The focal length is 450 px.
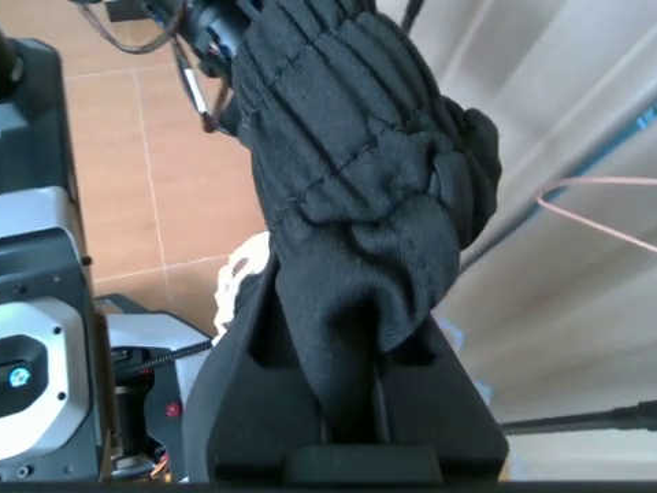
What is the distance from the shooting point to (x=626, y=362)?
33.17 inches

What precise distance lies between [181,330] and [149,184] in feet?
2.039

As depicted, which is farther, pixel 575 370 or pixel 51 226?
pixel 575 370

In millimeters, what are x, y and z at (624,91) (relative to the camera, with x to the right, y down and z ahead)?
(452, -238, 704)

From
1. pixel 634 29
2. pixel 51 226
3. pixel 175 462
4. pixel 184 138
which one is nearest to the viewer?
pixel 51 226

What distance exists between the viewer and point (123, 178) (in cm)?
138.3

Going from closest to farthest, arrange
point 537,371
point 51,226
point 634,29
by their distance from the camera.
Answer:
point 51,226, point 634,29, point 537,371

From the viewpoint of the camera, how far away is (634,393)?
31.79 inches

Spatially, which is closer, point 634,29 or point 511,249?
point 634,29

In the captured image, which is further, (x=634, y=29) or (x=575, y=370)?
(x=575, y=370)

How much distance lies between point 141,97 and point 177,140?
9.07 inches

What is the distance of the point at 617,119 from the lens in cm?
73.0

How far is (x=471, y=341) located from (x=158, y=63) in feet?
4.814

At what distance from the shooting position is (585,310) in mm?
838

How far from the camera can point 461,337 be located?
1.379 m

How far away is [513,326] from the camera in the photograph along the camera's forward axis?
42.24 inches

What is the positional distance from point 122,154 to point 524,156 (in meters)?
1.203

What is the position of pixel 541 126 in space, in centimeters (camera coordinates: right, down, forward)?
(40.8, -23.1, 87.8)

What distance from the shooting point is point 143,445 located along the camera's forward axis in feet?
3.014

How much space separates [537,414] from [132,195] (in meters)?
1.284

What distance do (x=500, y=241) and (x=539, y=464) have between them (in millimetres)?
607

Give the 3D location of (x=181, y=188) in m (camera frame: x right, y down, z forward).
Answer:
(-0.486, -0.192, 1.415)

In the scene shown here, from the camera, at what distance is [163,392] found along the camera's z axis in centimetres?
93.0
